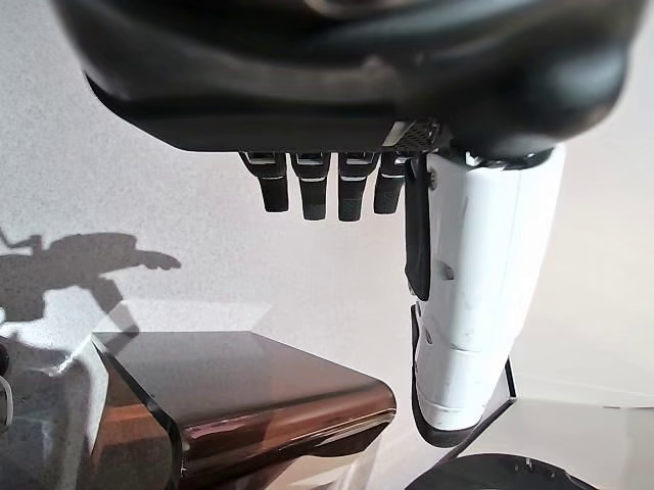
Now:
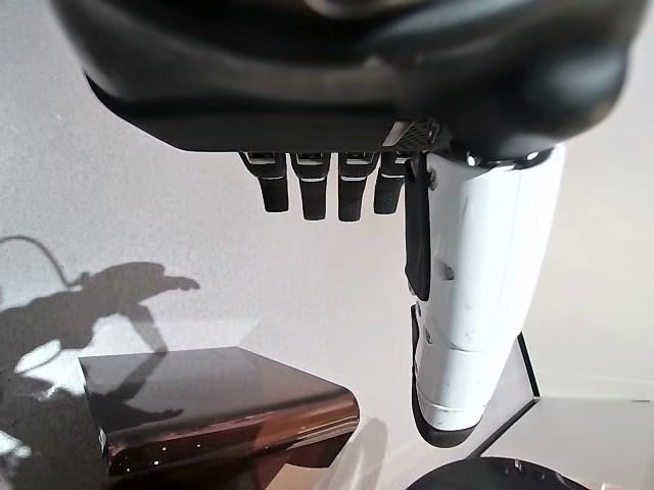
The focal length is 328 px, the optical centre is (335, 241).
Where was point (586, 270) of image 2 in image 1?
[572, 279]
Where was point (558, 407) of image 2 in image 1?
[535, 409]
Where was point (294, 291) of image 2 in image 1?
[302, 279]
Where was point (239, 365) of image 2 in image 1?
[258, 352]
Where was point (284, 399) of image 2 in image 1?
[324, 389]
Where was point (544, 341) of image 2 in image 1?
[525, 345]
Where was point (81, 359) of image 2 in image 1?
[88, 336]
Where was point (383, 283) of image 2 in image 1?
[385, 278]
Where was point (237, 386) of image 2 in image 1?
[269, 373]
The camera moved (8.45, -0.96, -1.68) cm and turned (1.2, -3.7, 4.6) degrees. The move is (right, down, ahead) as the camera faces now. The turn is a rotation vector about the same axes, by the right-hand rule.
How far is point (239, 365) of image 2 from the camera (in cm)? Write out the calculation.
Match in image 1: (258, 352)
Lens distortion: small
With the camera's turn undone = (258, 352) rotated by (-1.2, 3.7, -4.6) degrees = (289, 363)
Parallax in x = 289 - 239 = 50 px
Pixels from centre = 289 - 335 = -46 px
Depth = (focal length * move right - pixels from centre * move ahead) / parallax = (328 * 8.45 - (-46) * (-1.68)) / 50 = (2771.6 - 77.28) / 50 = 2694.32 / 50 = 53.9 cm
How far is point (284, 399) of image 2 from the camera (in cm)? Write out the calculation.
Match in image 1: (324, 389)
Lens distortion: small
With the camera's turn undone = (324, 389) rotated by (-1.2, 3.7, -4.6) degrees = (357, 397)
Parallax in x = 357 - 284 = 73 px
Pixels from centre = 357 - 335 = 22 px
Depth = (focal length * move right - pixels from centre * move ahead) / parallax = (328 * 8.45 - 22 * (-1.68)) / 73 = (2771.6 - (-36.96)) / 73 = 2808.56 / 73 = 38.5 cm
